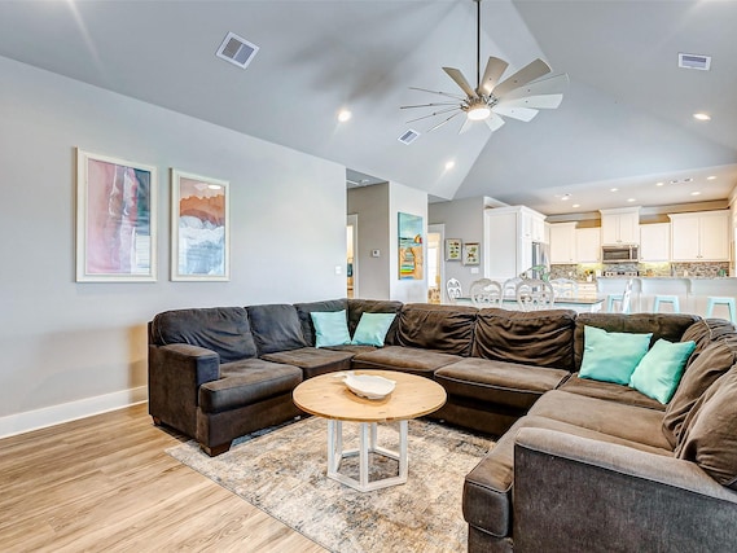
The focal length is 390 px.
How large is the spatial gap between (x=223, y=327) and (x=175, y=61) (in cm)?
232

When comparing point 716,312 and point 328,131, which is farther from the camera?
point 716,312

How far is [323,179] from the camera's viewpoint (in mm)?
5381

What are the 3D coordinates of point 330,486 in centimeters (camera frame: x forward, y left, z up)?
(218, 21, -118)

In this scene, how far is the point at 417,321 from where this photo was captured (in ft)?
13.1

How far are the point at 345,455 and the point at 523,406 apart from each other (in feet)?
4.08

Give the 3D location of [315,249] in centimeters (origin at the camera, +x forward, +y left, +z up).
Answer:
(531, 73, 37)

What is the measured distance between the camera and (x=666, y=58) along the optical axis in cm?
355

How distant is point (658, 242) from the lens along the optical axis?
845 cm

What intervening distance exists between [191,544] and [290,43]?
3.73 m

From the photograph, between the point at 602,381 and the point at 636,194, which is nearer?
the point at 602,381

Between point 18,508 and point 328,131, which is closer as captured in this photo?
point 18,508

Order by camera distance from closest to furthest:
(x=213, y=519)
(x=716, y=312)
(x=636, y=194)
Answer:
(x=213, y=519) < (x=716, y=312) < (x=636, y=194)

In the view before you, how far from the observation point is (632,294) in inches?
236

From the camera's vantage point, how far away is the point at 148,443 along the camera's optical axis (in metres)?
2.74

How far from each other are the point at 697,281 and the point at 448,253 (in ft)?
13.5

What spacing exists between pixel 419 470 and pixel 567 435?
1.23 m

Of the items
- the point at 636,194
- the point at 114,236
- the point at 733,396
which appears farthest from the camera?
the point at 636,194

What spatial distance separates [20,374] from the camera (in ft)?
9.60

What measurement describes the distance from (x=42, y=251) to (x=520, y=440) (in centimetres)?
357

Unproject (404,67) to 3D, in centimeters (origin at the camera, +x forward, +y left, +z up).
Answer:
(433, -40, 232)

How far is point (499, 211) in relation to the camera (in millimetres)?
7903

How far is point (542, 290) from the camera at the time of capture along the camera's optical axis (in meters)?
4.52
